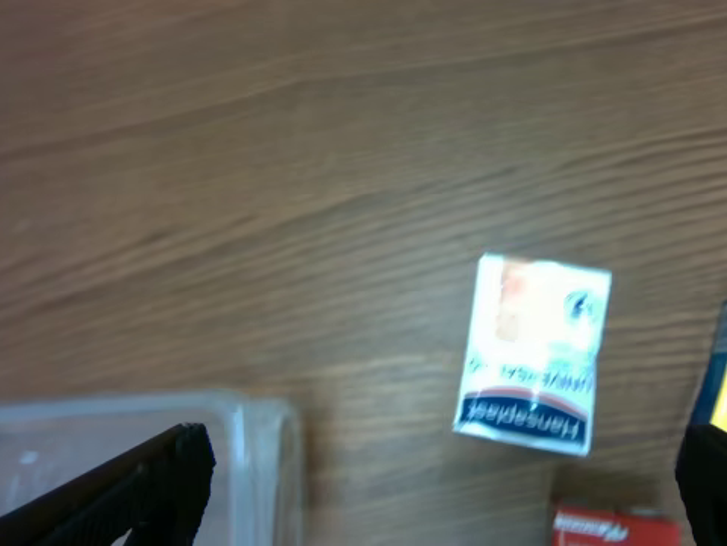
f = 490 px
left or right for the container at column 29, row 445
left
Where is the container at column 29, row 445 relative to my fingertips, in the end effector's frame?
left: 0.295 m, down: 0.188 m, forward: 0.192 m
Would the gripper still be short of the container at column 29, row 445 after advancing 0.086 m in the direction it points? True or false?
true
